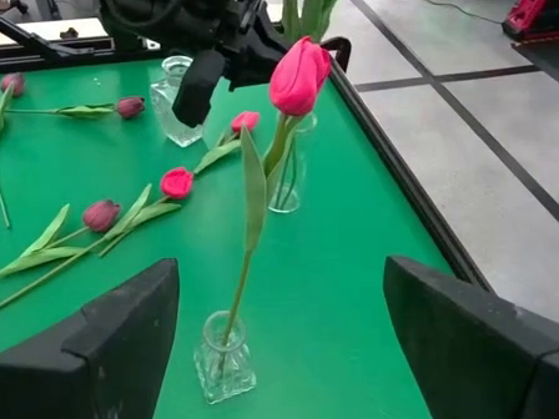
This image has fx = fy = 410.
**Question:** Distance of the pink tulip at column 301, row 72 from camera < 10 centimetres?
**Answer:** no

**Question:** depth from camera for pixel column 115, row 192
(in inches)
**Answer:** 21.5 inches

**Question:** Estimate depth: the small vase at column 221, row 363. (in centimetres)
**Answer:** 37.9 centimetres

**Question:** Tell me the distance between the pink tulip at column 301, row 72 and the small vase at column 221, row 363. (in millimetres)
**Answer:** 274 millimetres

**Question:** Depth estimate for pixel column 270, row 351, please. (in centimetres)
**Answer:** 43.6 centimetres

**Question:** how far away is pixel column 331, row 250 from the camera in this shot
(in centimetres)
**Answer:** 53.0 centimetres

